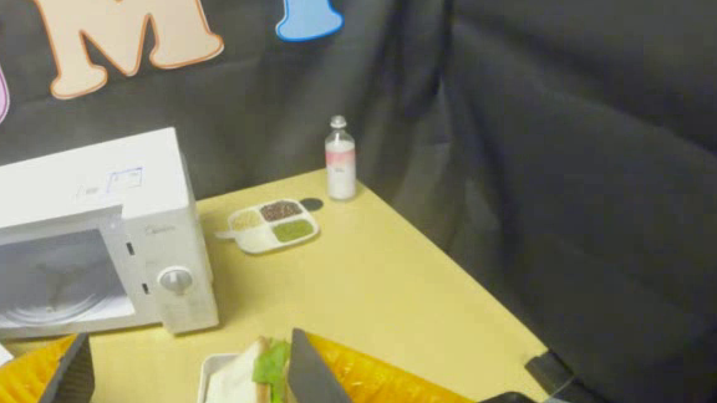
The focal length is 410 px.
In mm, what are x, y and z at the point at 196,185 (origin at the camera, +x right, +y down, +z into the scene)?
(-362, -39, 838)

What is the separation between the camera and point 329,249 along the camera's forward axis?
0.717 m

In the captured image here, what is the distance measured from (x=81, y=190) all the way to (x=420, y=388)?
0.503 m

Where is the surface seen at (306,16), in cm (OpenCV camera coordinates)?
(-8.0, -44.3, 77.3)

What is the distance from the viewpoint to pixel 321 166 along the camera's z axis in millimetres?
979

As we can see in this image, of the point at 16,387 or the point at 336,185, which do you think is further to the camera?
the point at 336,185

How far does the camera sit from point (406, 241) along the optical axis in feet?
2.410

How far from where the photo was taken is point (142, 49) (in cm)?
63.1

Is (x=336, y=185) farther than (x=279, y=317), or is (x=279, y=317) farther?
(x=336, y=185)

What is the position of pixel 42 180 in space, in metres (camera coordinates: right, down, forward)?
(-0.461, -0.030, 0.455)

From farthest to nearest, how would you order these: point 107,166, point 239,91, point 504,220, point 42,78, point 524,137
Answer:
point 504,220 > point 524,137 > point 239,91 > point 42,78 > point 107,166

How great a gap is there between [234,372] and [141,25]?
69.4cm

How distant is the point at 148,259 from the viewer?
1.403 feet

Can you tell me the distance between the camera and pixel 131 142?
0.585 m

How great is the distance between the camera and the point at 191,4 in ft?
2.090

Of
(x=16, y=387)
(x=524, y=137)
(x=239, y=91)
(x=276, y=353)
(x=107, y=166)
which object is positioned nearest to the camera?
(x=16, y=387)

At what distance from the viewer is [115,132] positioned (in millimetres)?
686

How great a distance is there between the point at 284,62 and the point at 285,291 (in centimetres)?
53.5

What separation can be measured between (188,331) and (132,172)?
28.0cm

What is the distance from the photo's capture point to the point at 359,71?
89.2 centimetres

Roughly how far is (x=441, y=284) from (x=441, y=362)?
0.166 metres

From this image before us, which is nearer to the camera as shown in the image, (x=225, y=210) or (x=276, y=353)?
(x=276, y=353)

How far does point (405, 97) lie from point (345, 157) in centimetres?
33.1
